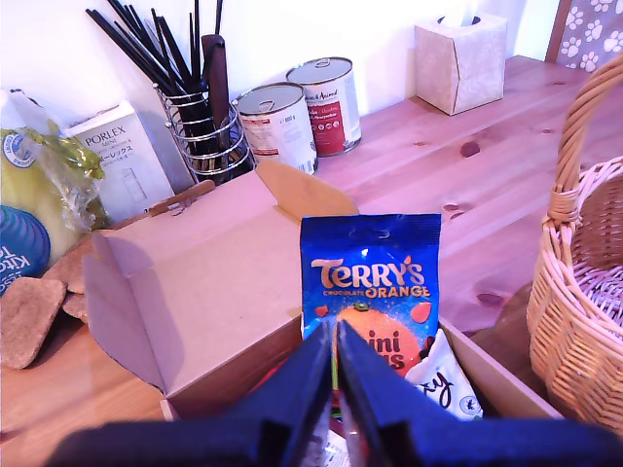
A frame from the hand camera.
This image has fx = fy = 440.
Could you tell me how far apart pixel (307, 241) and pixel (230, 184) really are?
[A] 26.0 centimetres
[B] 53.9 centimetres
[A]

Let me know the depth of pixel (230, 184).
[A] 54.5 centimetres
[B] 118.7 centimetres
[A]

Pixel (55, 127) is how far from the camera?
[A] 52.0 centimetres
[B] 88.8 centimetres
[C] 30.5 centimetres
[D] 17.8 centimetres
[A]

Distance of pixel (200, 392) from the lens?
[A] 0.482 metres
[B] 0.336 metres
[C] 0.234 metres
[B]

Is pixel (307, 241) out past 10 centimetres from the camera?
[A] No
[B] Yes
[B]

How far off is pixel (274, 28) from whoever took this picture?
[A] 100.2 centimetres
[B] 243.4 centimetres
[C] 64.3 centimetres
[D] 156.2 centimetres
[C]

